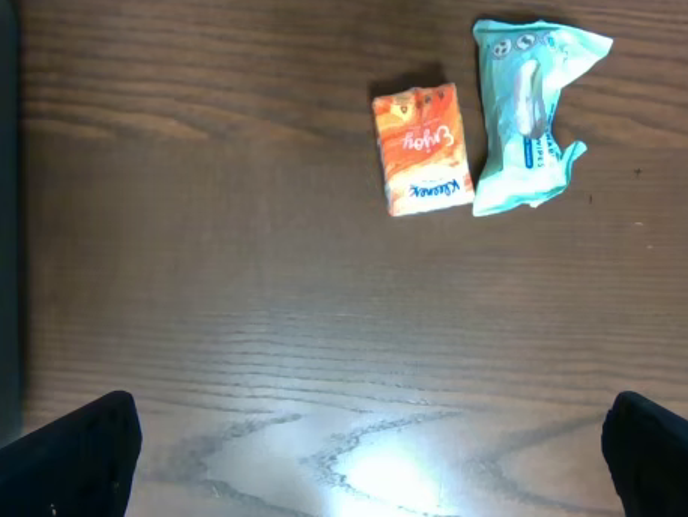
To bring the teal wrapper horizontally closer to the small orange packet at x=421, y=143, is moving it rightward in the image the wrong way?
Answer:
yes
Which of the image's two halves, right or left, should you print if you want the teal wrapper in the print?
Answer:
right
